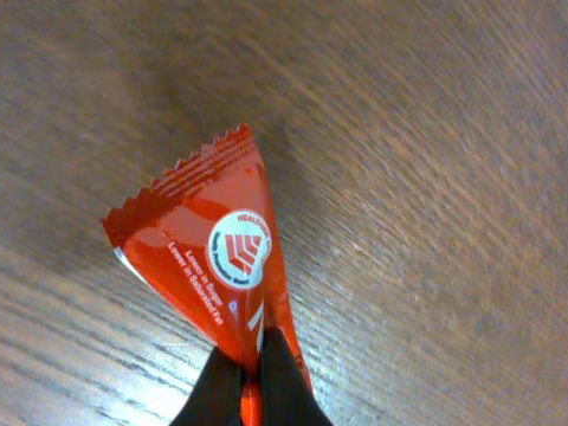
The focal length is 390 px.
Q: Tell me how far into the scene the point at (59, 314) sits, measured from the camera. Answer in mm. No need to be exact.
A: 88 mm.
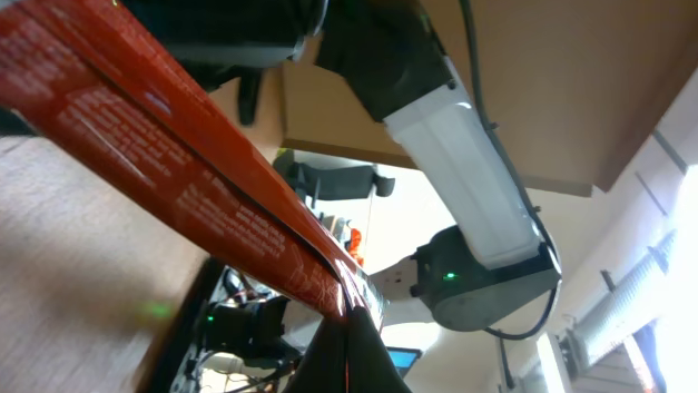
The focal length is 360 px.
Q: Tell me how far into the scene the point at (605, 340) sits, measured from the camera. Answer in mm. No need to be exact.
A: 2672 mm.
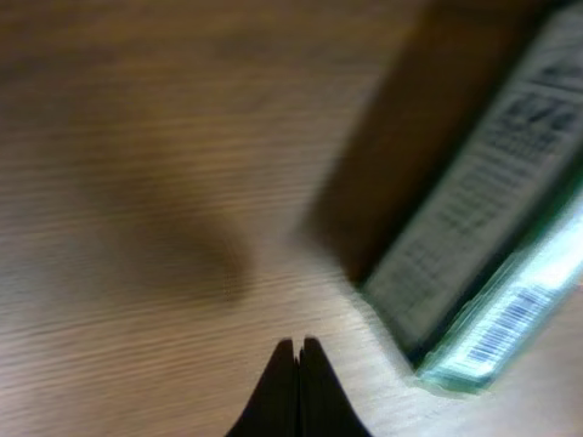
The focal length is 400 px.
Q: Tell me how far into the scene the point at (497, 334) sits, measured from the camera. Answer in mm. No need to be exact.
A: 88 mm.
